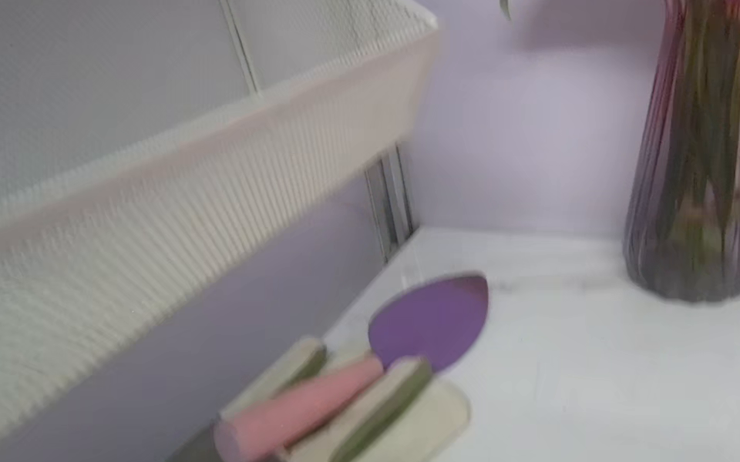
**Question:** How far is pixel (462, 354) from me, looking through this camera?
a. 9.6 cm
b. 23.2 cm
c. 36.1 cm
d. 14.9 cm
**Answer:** c.

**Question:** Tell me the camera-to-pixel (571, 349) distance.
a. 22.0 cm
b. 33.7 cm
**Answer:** b.

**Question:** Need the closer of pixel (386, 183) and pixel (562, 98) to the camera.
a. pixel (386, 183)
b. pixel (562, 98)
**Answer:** b.

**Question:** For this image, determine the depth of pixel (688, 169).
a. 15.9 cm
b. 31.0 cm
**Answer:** b.

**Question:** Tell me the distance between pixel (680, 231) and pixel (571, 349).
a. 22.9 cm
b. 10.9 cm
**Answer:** b.

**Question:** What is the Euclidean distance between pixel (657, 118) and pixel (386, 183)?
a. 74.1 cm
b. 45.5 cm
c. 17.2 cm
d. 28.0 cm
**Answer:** d.

